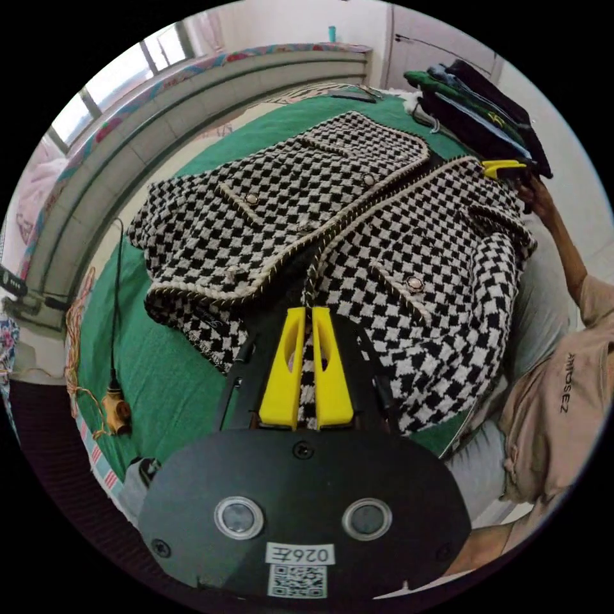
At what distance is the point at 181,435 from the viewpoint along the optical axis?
19.7cm

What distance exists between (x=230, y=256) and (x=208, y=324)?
9.9 cm

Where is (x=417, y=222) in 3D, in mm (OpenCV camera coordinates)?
(175, -147, 244)

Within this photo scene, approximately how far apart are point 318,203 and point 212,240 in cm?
16.8

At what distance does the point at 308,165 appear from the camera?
256 millimetres

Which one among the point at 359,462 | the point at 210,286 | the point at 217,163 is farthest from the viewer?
the point at 217,163

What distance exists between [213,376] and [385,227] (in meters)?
0.33

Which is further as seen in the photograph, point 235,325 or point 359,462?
point 235,325

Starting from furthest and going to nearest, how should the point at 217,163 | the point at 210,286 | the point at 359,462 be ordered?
the point at 217,163, the point at 210,286, the point at 359,462

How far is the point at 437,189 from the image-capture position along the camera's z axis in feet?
0.80

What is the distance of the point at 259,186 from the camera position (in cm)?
25.4

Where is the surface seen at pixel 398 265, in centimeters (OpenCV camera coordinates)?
(12.4, -6.7, 23.4)

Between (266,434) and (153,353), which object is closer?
(266,434)

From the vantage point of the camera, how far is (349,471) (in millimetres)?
41

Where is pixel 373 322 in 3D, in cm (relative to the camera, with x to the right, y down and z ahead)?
(8.0, 1.3, 22.3)

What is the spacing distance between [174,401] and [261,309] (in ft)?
0.67

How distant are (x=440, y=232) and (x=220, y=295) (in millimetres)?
354

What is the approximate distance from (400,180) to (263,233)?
10.36 inches

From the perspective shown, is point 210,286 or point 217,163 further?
point 217,163

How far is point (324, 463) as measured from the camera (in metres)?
0.04

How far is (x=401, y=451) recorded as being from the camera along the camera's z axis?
0.04 m

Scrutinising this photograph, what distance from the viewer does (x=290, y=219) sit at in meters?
0.25

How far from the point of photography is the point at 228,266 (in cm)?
22.7
